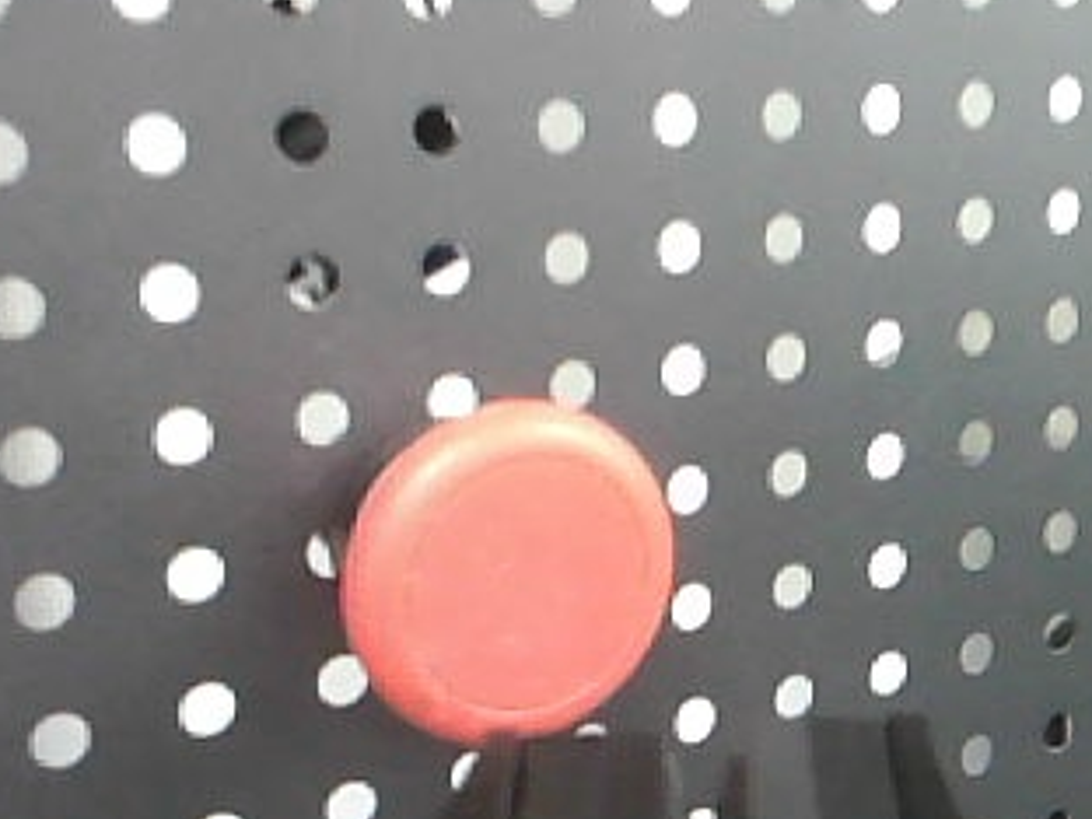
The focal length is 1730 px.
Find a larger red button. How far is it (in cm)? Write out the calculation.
Position in the image: (509, 568)
Edge pixels: (355, 650), (662, 497)
Size in pixels = sqrt((662 - 355)^2 + (650 - 497)^2) = 343 px
Real size ≈ 3.6 cm
Depth = focal length * real size / size in pixels = 1730 * 3.6 / 343 = 18.2 cm
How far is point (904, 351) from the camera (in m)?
0.233
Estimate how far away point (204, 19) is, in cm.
17.9
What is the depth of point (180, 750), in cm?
19.2
